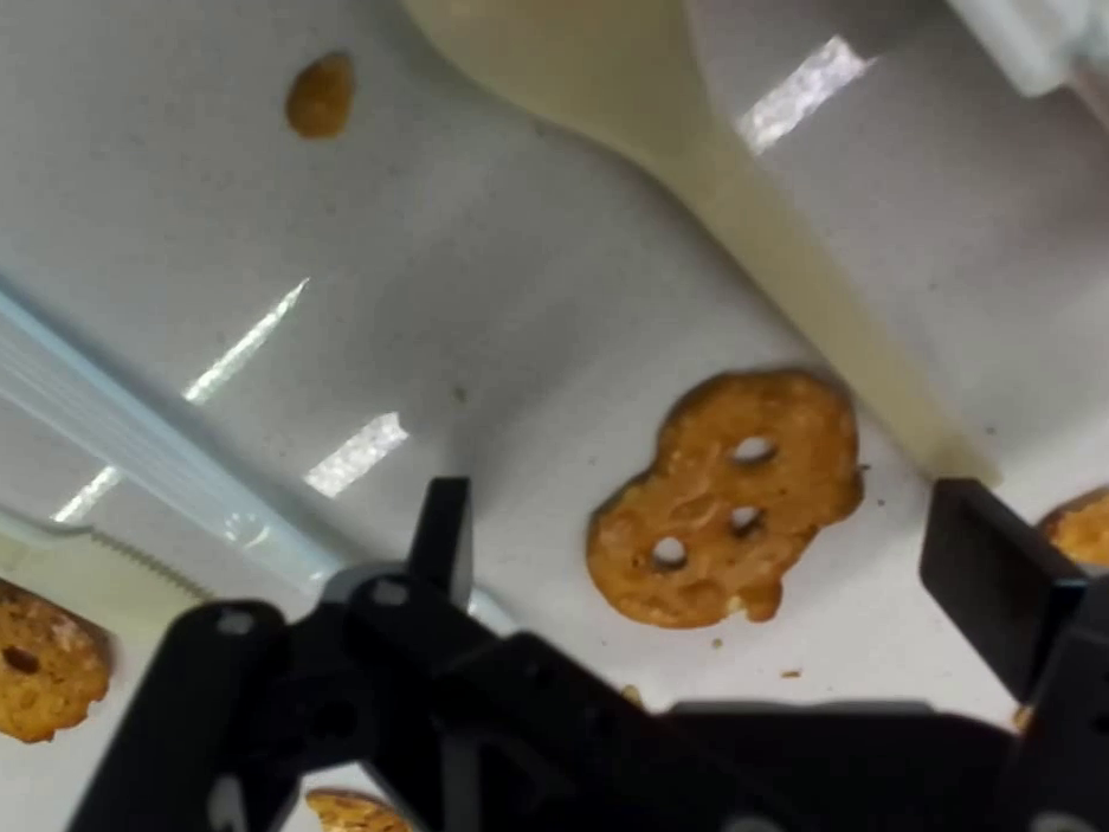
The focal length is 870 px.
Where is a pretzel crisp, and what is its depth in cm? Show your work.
Location: (749, 481)
Edges: (642, 622), (820, 382)
Size in pixels = √((820 − 642)² + (622 − 382)²) = 299 px
Actual size ≈ 6.0 cm
Depth = focal length × actual size ÷ size in pixels = 870 × 6.0 ÷ 299 = 17.5 cm
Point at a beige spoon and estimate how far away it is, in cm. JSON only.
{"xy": [587, 60], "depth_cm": 13.1}
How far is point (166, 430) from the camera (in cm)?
15.7
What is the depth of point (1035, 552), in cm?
12.7
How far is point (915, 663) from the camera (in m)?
0.189
